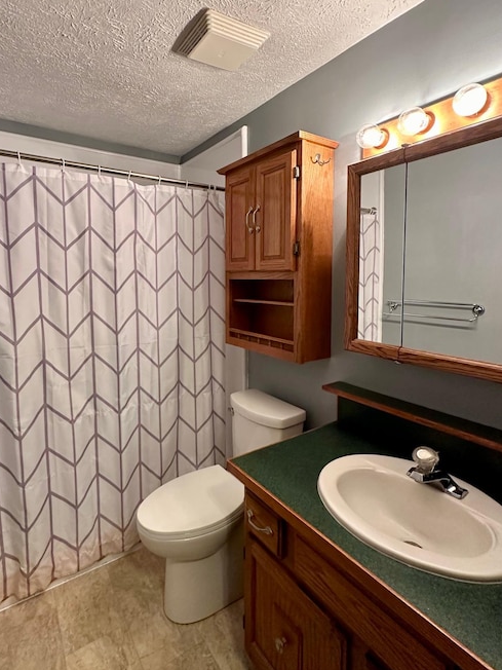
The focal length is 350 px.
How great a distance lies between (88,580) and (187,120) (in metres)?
2.48

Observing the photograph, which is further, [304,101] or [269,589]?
[304,101]

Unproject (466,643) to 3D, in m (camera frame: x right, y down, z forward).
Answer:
(0.37, 0.52, 0.69)

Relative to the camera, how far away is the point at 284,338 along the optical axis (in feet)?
5.70

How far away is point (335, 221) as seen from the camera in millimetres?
1496

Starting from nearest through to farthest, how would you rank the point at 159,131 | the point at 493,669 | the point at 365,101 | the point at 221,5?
the point at 493,669, the point at 221,5, the point at 365,101, the point at 159,131

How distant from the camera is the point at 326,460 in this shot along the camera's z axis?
128 cm

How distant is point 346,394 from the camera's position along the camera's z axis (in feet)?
4.70

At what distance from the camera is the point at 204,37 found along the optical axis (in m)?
1.18

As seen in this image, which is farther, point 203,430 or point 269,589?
point 203,430

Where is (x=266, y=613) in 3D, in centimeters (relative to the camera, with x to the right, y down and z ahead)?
(4, 90, 126)

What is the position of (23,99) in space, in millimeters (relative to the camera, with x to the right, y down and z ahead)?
(-1178, -1220, 1632)

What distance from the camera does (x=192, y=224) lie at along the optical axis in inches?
75.3

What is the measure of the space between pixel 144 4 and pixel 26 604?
248 centimetres

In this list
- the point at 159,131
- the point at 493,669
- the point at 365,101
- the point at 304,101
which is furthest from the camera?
the point at 159,131

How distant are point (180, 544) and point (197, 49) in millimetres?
1922

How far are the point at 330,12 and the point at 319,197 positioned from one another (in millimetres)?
624

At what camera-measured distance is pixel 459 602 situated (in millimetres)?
771

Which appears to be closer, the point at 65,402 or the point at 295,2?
the point at 295,2

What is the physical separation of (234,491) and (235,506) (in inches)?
3.8

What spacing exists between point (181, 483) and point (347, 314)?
1.09 m

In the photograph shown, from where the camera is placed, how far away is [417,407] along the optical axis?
50.3 inches

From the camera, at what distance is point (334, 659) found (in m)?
1.00
